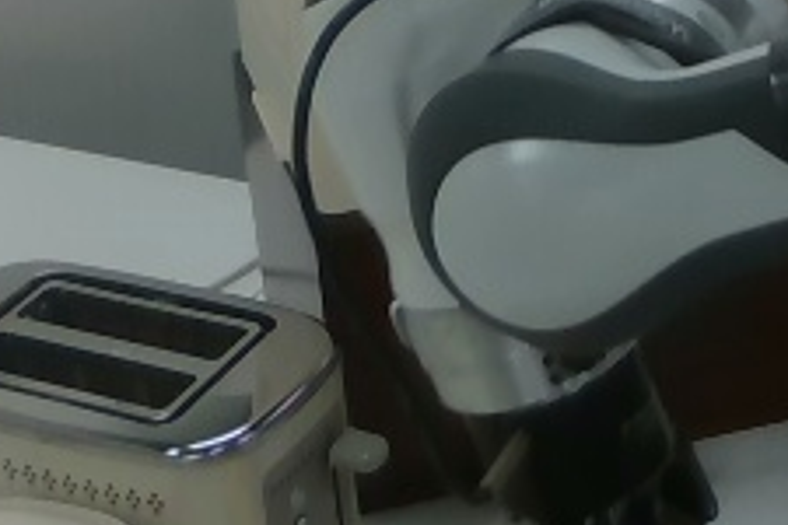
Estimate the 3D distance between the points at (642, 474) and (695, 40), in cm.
20.0
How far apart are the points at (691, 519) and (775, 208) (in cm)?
28.9
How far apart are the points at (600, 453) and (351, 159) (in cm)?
15.1
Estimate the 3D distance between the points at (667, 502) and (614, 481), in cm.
5.9
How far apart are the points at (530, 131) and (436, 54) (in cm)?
11.4
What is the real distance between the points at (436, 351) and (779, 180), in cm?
21.3
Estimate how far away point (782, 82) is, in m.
0.625
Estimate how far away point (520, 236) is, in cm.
66.3
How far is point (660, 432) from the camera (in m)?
0.845
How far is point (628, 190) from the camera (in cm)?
64.9
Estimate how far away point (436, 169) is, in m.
0.677
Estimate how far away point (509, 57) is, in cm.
68.9
